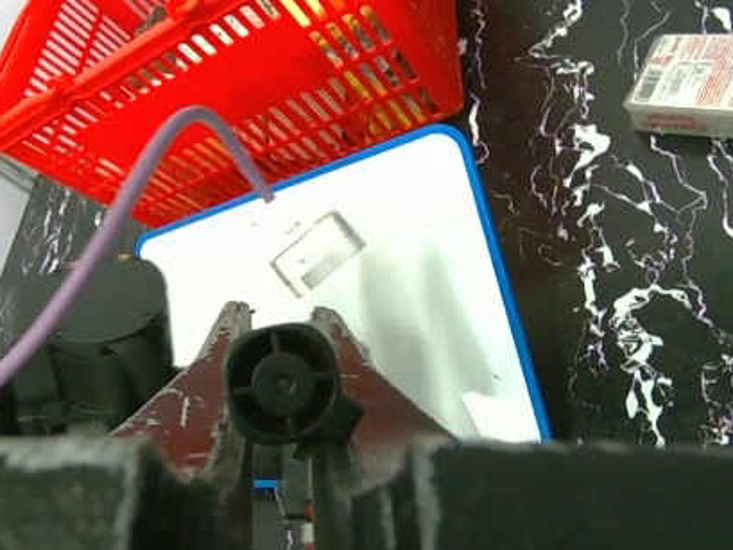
Question: Give the depth of the spot at pixel (705, 427) relative to the camera. Answer in centimeters.
Answer: 41.3

Question: Which has the larger depth value, the spot at pixel (577, 377) or the spot at pixel (0, 305)?
Answer: spot at pixel (0, 305)

Question: Which of the two, the spot at pixel (251, 79) or the spot at pixel (414, 266), is further from the camera?
Answer: spot at pixel (251, 79)

Question: What distance separates the spot at pixel (619, 97) from the camera? Answer in centimeters.
Answer: 54.8

Question: Looking at this photo, what's the depth of the spot at pixel (457, 346)? Answer in centimeters.
Answer: 43.2

Question: What is the distance between the spot at pixel (457, 346) and the spot at pixel (705, 427), measured point to point? Answer in centimeters.
Answer: 14.1

